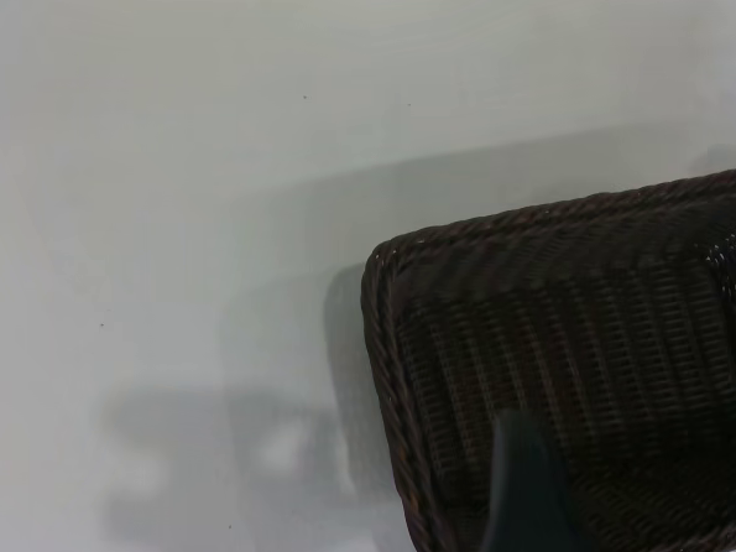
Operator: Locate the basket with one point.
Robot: (569, 321)
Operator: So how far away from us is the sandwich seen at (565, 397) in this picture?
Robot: I can't find the sandwich in this picture.
